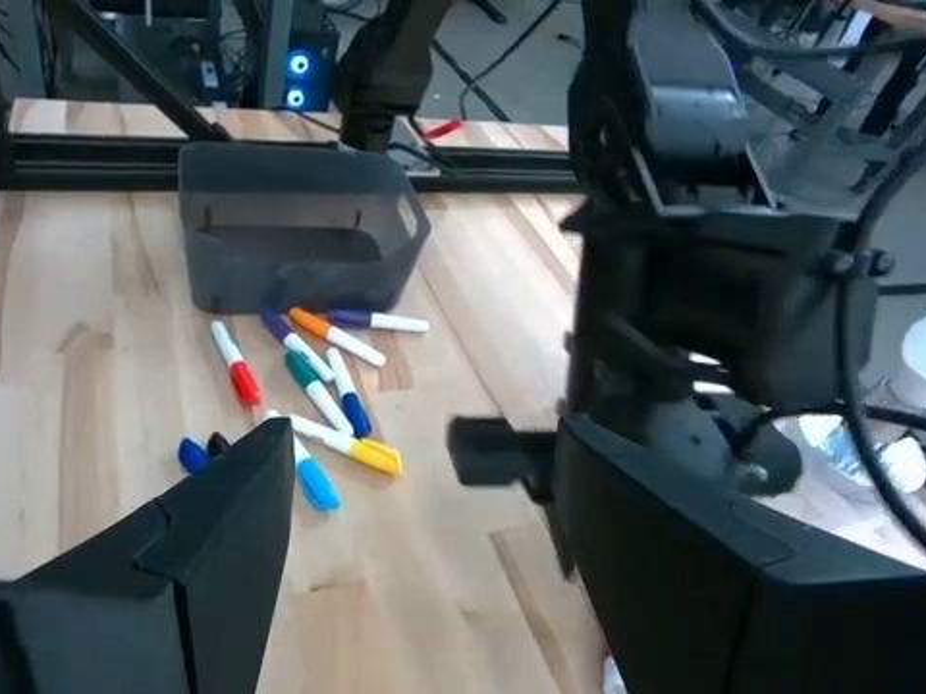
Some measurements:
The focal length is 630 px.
[request] Are the parallel jaws to the right of the red marker at (240,374)?
[reply] yep
[request] Moving 71cm along the pointing direction, do the gripper's fingertips undershoot the red marker at (240,374)?
[reply] nope
[request] Is the orange marker at (309,320) too far for the gripper's fingertips, given they can travel 100cm at most?
[reply] nope
